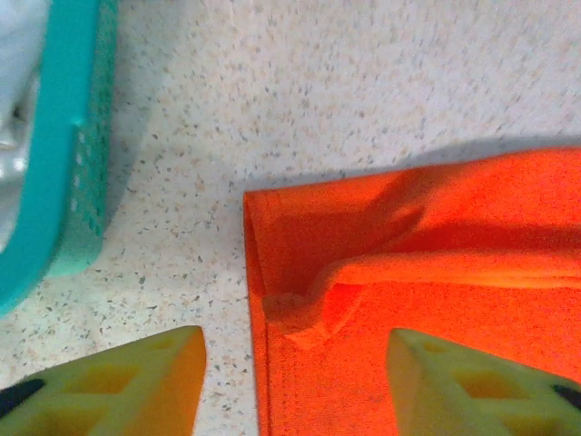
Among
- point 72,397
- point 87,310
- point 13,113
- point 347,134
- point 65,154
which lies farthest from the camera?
point 347,134

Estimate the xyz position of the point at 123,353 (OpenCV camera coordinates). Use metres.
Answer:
(-0.036, 0.029, 0.075)

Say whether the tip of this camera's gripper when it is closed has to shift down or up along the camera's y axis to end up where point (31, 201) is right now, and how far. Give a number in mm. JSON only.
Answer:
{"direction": "up", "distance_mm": 39}

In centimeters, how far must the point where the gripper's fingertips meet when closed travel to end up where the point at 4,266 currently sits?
8.3

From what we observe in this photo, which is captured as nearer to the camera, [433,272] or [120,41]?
[433,272]

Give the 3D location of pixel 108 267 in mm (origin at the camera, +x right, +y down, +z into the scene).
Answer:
(-103, 28, 199)

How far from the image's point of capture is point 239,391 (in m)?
0.183

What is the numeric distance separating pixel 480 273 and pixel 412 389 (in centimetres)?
11.7

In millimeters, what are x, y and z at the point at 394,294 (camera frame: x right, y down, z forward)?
(58, 43, 198)

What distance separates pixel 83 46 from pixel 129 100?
121 mm

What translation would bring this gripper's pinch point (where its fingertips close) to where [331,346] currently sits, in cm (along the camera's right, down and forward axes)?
(2.1, 3.5, 9.6)

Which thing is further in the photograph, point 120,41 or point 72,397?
point 120,41

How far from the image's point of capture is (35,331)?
188 millimetres

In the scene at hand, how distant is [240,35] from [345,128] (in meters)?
0.102

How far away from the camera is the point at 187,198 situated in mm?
213

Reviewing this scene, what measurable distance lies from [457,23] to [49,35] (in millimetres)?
262

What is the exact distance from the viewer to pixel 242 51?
24.5 centimetres

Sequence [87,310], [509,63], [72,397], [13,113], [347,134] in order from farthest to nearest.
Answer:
[509,63] → [347,134] → [87,310] → [13,113] → [72,397]

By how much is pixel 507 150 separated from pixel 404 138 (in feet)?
0.225

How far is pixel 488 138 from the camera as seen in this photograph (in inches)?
9.10

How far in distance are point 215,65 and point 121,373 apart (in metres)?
0.217

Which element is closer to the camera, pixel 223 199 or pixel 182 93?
pixel 223 199

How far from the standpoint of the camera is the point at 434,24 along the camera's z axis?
258 mm

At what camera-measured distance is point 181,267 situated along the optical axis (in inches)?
7.90

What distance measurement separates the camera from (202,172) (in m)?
0.218

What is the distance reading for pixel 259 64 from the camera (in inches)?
9.54

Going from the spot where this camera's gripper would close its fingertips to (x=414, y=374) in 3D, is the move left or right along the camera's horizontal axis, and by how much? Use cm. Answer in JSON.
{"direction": "right", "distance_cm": 2.5}
